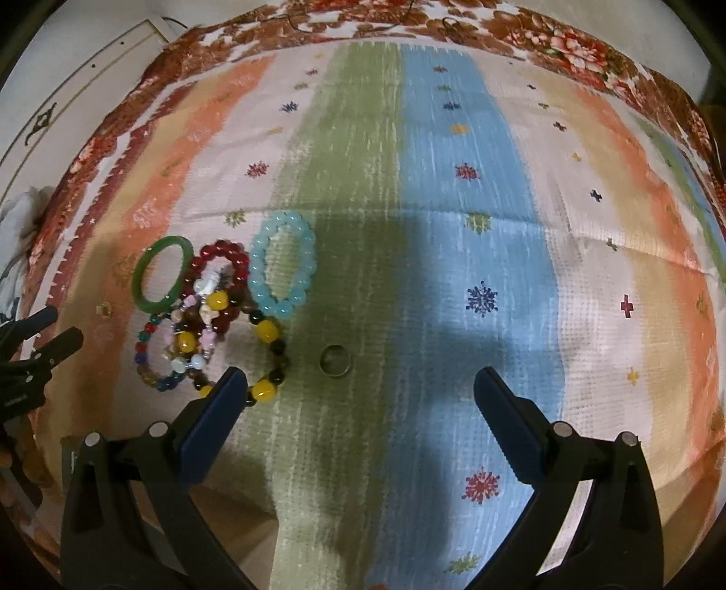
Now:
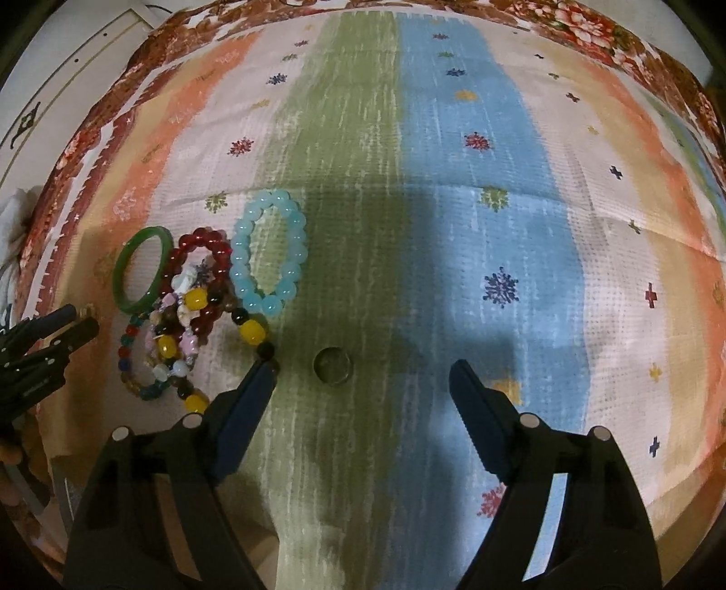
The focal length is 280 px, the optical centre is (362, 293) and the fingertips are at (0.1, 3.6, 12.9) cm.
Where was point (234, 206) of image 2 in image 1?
[252, 223]
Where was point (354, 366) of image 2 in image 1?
[354, 362]
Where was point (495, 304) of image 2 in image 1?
[476, 313]
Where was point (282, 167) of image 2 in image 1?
[294, 190]
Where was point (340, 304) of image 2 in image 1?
[343, 310]
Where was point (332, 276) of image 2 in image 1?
[337, 287]
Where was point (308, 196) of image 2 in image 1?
[318, 217]
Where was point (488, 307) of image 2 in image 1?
[471, 316]
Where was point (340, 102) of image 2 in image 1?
[347, 133]
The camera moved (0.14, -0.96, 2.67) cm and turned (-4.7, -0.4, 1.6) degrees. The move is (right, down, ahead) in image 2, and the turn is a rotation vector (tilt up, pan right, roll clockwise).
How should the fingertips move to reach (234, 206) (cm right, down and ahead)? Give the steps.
Match in image 1: (252, 223)
Lens distortion: too large to triangulate
Depth by eye ~ 17.5 cm
Right of the camera ~ -9.0 cm
Down from the camera ~ -6.1 cm
From the fingertips = (right, down, depth) - fingertips = (-9.0, -6.1, 17.5) - (0.1, 3.6, 12.9) = (-9.1, -9.7, 4.6) cm
Between the fingers? no
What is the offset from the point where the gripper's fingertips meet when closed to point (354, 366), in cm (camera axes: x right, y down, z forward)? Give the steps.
Match in image 1: (354, 362)
Lens distortion: small
Without the rotation = (354, 362) rotated by (4.7, 0.4, -1.6) degrees = (358, 338)
Parallax in y = 338 - 366 = -28 px
Pixels from centre = 338 - 293 = 45 px
Depth = (focal length * move down - pixels from centre * move ahead) / parallax = (280 * (-0.96) - 45 * 2.67) / (-28) = (-268.8 - 120.15) / (-28) = -388.95 / (-28) = 13.9 cm
Right of the camera = (x - centre x) * depth / focal length = (354 - 362) * 13.9 / 280 = -0.4 cm
Down from the camera = (y - centre y) * depth / focal length = (366 - 293) * 13.9 / 280 = 3.6 cm
From the fingertips = (right, down, depth) - fingertips = (-0.4, 3.6, 13.9) - (0.1, 3.6, 12.9) = (-0.5, 0.0, 1.0) cm
Between the fingers? maybe
